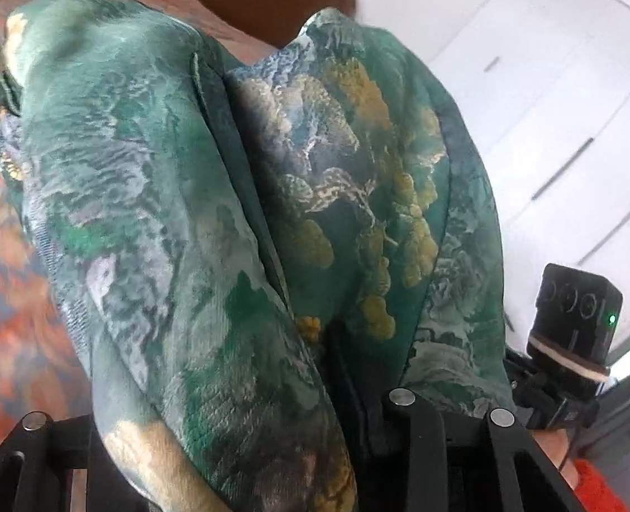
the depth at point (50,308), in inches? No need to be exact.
9 inches.
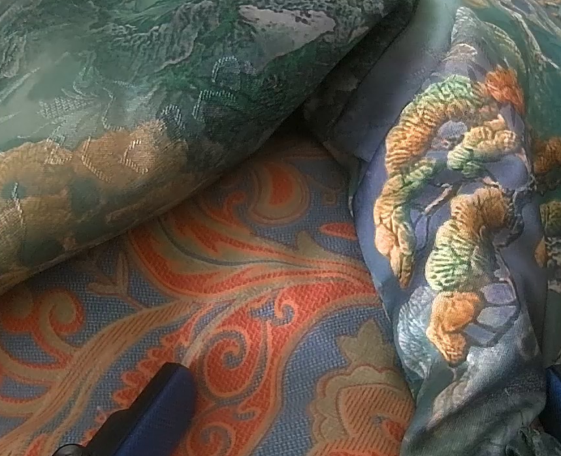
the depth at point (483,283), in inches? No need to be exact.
3 inches.
